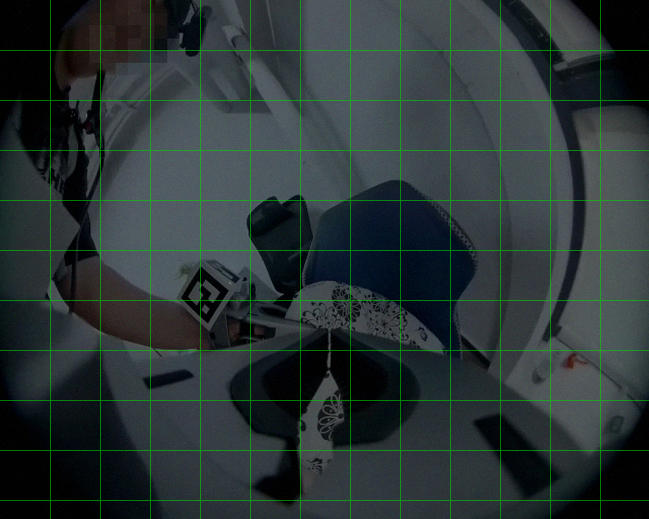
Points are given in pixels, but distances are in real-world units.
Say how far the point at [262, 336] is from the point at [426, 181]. ~537 millimetres
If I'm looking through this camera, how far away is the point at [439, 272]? Around 272 millimetres.
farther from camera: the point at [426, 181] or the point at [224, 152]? The point at [224, 152] is the more distant one.
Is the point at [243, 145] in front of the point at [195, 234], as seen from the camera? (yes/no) Yes
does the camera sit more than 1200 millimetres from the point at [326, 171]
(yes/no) No
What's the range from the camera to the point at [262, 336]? Around 188 millimetres.
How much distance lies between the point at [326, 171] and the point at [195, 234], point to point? Roughly 1296 millimetres in a straight line.
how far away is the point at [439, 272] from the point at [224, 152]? 1538 millimetres or so.
